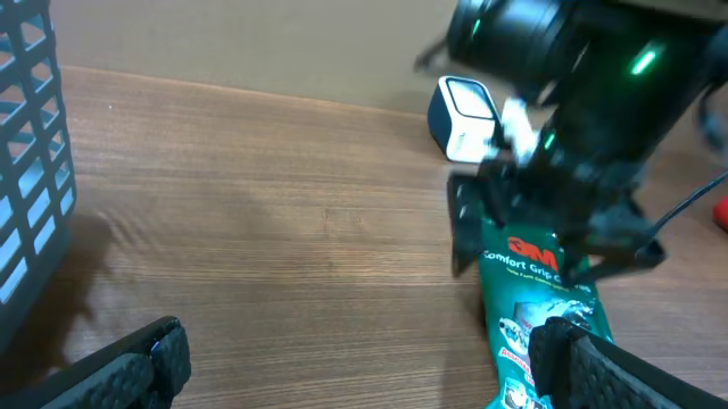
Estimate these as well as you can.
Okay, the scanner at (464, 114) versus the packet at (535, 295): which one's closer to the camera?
the packet
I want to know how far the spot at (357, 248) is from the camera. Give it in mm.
361 mm
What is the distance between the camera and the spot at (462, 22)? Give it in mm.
210 mm
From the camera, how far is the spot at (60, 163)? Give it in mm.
241 mm
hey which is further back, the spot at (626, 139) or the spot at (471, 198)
the spot at (471, 198)
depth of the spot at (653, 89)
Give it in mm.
172 mm
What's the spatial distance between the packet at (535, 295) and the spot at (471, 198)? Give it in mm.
103 mm
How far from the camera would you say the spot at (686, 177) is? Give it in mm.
737 mm
